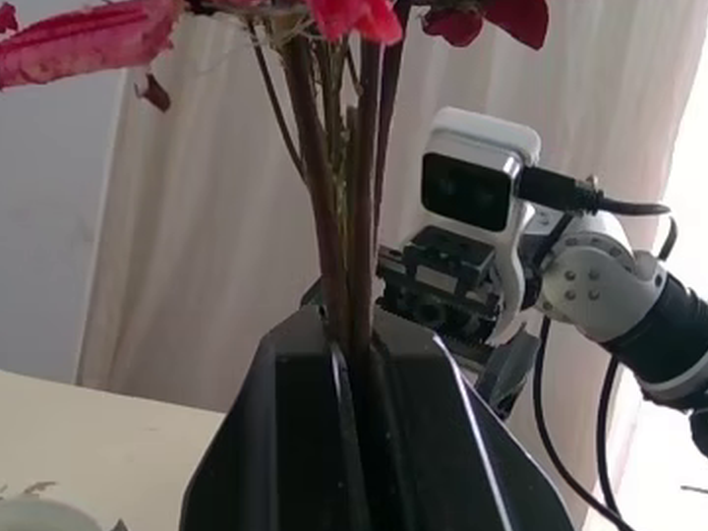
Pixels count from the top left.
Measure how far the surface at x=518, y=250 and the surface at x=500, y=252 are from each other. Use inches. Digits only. 0.6
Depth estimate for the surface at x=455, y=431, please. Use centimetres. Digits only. 6.9
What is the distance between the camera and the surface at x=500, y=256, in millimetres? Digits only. 346
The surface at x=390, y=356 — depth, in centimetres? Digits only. 7.7
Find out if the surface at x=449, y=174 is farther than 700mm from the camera No.
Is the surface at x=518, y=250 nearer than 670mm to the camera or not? Yes.
